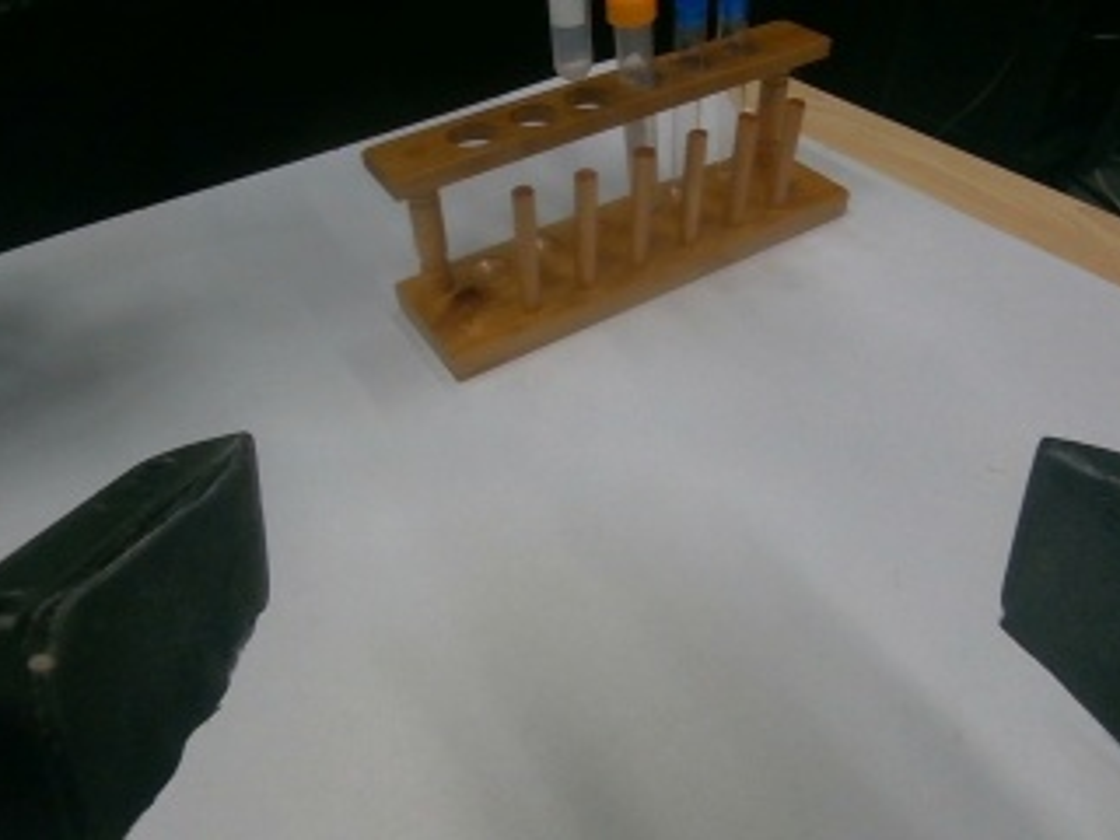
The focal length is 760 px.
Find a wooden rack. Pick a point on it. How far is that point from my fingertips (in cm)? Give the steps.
Where the fingertips would meet: at (615, 463), depth ≈ 11.2 cm
Wooden rack: at (512, 295), depth ≈ 35.8 cm
Ahead = object depth − fingertip depth = 35.8 − 11.2 = 24.6 cm
Right of the fingertips ≈ -2.9 cm
Down from the fingertips ≈ -6.4 cm
Distance = √(ahead² + right² + down²) = √(24.6² + (-2.9)² + (-6.4)²) = 25.6 cm
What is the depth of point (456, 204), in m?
0.45
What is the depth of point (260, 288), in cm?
39.7
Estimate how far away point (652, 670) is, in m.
0.24
